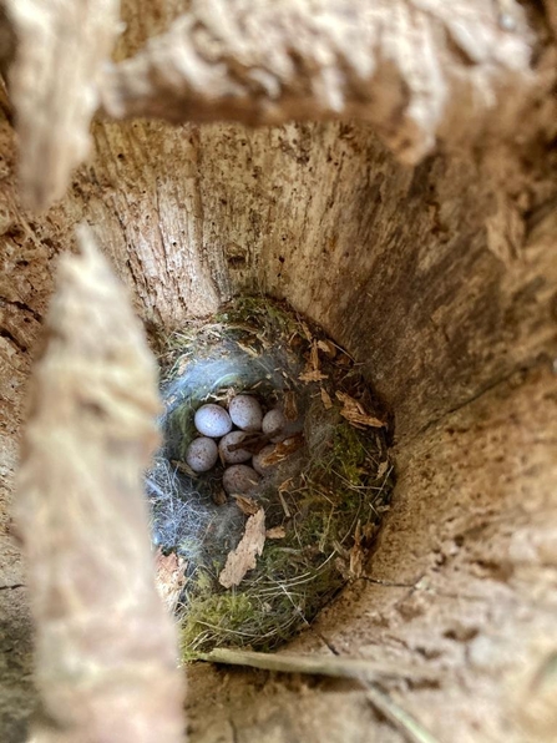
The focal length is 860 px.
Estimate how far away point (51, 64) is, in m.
0.212
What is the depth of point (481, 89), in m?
0.226
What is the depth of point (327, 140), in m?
0.286
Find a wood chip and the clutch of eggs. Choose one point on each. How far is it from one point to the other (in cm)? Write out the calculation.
Wood chip: at (244, 551), depth ≈ 37.7 cm
Clutch of eggs: at (232, 440), depth ≈ 41.5 cm
Offset in the image plane ≈ 4.6 cm
Depth offset = 41.5 − 37.7 = 3.8 cm
Total distance = √(offset in the image plane² + depth offset²) = √(4.6² + 3.8²) = 6.0 cm
